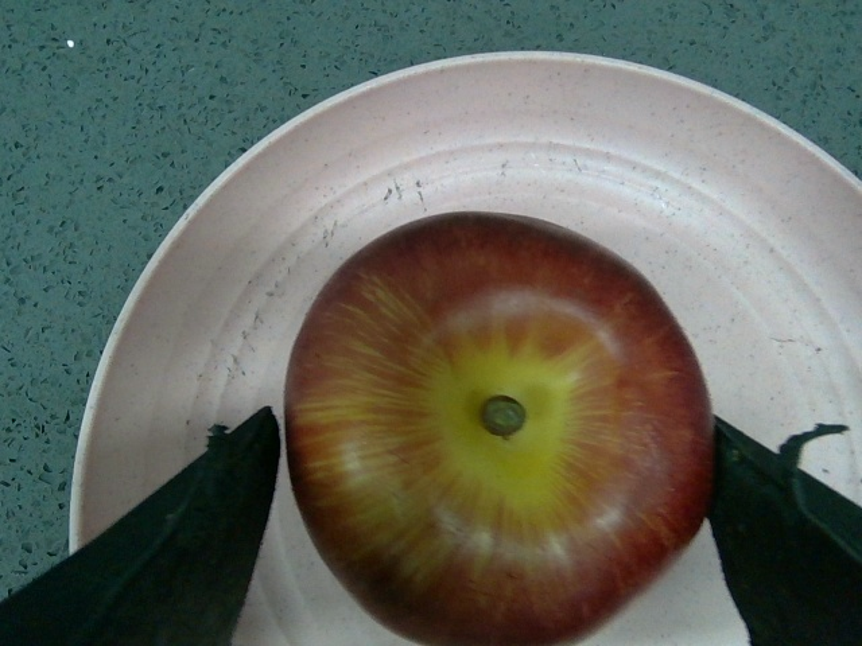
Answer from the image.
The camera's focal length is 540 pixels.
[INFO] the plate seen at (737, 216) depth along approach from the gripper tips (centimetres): 7.2
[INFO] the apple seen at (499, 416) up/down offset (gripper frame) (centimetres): 1.8 up
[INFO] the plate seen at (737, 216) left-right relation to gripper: right
